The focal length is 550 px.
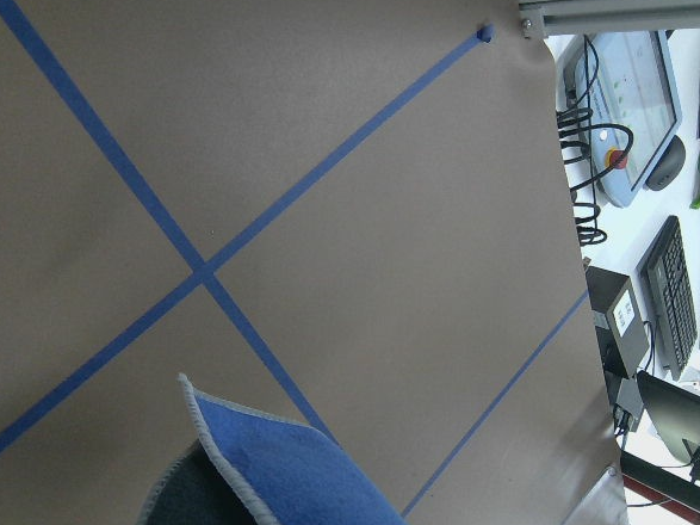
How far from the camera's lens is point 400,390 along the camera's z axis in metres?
0.550

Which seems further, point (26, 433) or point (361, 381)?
point (361, 381)

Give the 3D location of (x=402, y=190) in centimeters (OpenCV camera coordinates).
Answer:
(4.5, -6.2, 48.2)

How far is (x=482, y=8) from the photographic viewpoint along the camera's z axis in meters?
0.488

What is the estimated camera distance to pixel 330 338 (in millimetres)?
471

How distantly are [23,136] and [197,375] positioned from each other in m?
0.192

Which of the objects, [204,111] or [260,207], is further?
[260,207]

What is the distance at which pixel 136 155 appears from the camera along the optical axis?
331mm

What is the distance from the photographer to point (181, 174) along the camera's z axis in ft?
1.154

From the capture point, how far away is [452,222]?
536 mm

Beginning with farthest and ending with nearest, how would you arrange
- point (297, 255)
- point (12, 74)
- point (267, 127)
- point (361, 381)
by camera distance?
1. point (361, 381)
2. point (297, 255)
3. point (267, 127)
4. point (12, 74)

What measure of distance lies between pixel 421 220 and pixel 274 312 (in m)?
0.166

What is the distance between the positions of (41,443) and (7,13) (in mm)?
245

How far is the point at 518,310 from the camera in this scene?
654 millimetres

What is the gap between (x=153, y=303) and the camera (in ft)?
1.183

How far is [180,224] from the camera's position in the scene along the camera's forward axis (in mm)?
360

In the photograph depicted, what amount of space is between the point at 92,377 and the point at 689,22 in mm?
494

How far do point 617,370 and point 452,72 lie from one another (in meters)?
0.754

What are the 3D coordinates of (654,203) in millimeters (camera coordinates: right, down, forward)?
(566, -110, 1046)

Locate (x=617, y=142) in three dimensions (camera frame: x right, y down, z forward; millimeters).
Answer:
(402, -181, 848)

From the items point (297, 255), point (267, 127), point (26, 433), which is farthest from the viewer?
point (297, 255)

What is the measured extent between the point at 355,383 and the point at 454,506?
0.923ft

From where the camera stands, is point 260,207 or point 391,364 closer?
point 260,207
